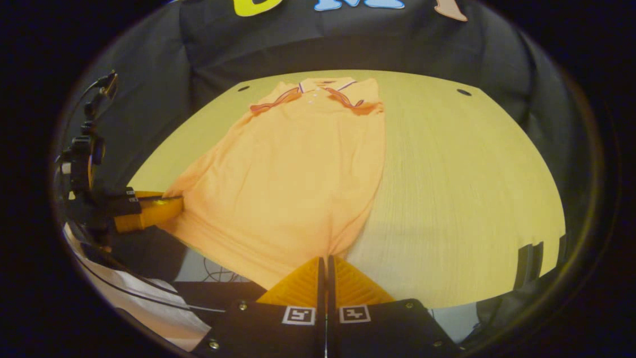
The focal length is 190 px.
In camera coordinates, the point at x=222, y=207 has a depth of 21.9 centimeters.
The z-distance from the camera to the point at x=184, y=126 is 50.5 centimeters.
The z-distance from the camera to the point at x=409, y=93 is 38.0 centimeters.
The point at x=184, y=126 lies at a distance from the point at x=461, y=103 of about 89.8 centimeters.
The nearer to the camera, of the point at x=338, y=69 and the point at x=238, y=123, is the point at x=238, y=123.
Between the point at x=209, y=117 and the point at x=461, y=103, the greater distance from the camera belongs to the point at x=209, y=117.
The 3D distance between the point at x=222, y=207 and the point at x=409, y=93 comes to 50.2 centimeters.
